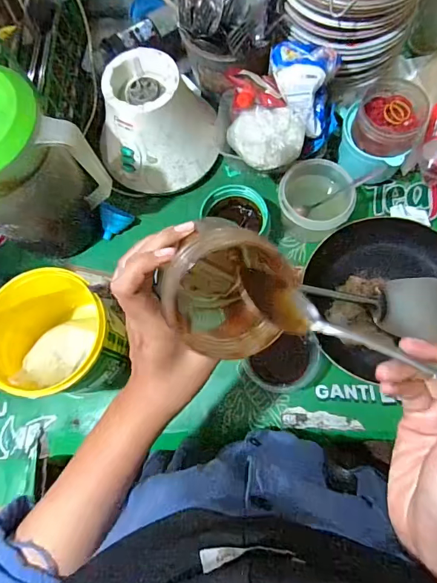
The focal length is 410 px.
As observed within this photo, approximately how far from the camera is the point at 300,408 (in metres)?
0.57

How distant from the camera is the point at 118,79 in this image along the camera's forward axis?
577 mm

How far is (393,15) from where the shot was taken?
53.2 centimetres

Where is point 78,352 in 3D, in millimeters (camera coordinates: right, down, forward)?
(-176, 76, 528)

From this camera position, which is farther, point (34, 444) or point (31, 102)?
point (34, 444)

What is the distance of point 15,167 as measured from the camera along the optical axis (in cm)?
44.1

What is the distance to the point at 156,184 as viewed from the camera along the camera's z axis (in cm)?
64.4

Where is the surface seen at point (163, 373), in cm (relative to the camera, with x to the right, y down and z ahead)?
(-4.2, 6.2, 32.1)

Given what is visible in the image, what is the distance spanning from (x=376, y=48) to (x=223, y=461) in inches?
23.04

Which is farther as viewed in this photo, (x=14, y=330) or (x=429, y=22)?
(x=429, y=22)

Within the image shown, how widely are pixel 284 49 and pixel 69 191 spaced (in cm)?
34.3

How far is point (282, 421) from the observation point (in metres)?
0.57

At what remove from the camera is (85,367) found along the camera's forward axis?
46.2 cm

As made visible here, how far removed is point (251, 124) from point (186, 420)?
405mm

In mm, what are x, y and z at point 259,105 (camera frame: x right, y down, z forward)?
(52, -236, 510)

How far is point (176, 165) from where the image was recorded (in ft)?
2.04

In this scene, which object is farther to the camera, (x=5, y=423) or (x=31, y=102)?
(x=5, y=423)

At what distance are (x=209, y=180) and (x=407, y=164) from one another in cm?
32.1

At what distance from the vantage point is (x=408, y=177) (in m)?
0.65

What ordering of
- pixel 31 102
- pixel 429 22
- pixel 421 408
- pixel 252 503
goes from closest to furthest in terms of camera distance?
pixel 421 408 < pixel 252 503 < pixel 31 102 < pixel 429 22

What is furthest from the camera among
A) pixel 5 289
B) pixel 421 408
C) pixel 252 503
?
pixel 5 289

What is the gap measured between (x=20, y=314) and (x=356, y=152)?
502 mm

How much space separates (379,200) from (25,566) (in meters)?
0.62
